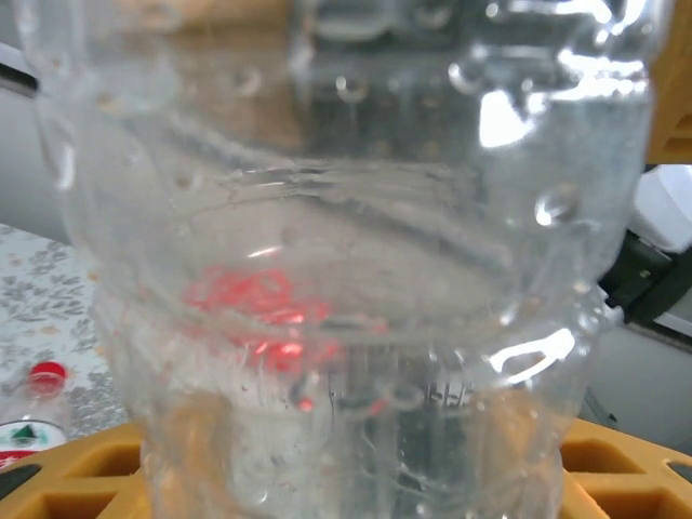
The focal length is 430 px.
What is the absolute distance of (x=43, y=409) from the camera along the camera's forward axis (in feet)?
1.35

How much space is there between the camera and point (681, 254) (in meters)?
0.38

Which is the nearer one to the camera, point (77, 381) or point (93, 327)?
point (77, 381)

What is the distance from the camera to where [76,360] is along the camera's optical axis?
0.48m

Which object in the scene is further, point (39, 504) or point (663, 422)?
point (663, 422)

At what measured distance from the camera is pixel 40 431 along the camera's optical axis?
0.35 m

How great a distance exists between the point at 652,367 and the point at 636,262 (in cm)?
74.2

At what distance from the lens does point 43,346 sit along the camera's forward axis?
47.7 cm

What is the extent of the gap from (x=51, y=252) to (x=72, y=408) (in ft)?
0.87

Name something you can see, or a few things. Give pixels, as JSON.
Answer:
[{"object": "clear bottle", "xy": [346, 260]}]

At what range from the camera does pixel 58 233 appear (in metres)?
0.72

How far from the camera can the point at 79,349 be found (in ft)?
1.62

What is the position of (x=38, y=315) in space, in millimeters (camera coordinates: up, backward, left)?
(-67, -506, 364)

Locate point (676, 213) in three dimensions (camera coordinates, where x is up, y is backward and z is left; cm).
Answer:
(3.7, -33.4, -26.6)

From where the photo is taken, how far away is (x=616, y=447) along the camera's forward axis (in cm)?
6.6

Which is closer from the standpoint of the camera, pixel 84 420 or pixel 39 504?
pixel 39 504

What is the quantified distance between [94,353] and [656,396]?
117.1 centimetres
